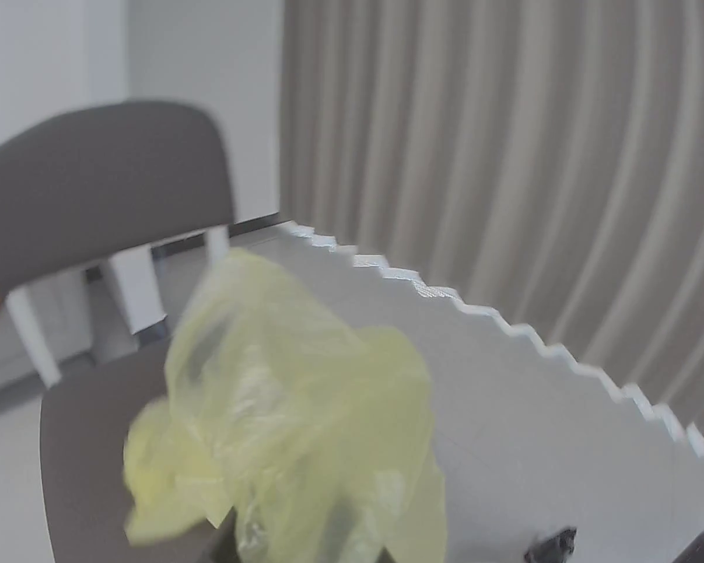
- From this vantage point, how far off is the point at x=420, y=103? Tell me briefly.
- Roughly 131 centimeters from the viewpoint.
- Report the depth value at the point at x=353, y=275. Tell me briefly.
- Looks like 161 centimeters.
- how far the point at x=140, y=233 from the point at x=479, y=144
Tell me briefly.
- 135 centimeters
- distance camera the point at x=9, y=326
Tell me briefly.
- That's 49 centimeters.
